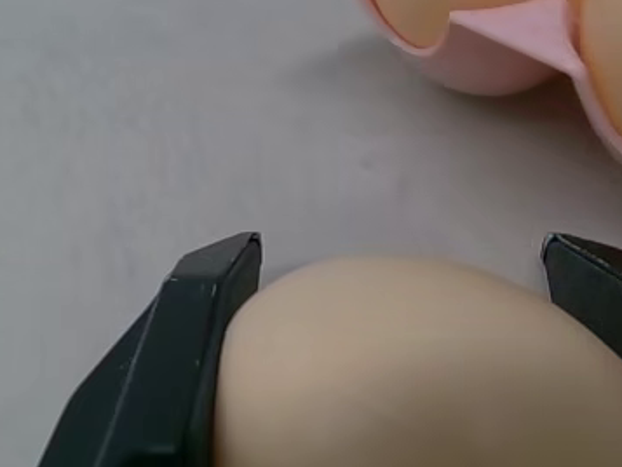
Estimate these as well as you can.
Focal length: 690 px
How far back from the lens is the egg located at <441, 438>?
(1) 33 mm
(2) 62 mm

2

Give me the depth of the spot at <304, 241>.
(1) 188 mm
(2) 117 mm

2

Determine the distance from the egg located at <441, 438> to the spot at <476, 13>.
(1) 104 mm
(2) 64 mm
(3) 39 mm
(4) 24 mm

2

Depth of the spot at <471, 366> from the viewer?
(1) 30 mm
(2) 65 mm
(3) 139 mm

2

Which one is closer up, the spot at <209, 35> or the spot at <427, 201>?
(1) the spot at <427, 201>
(2) the spot at <209, 35>

1

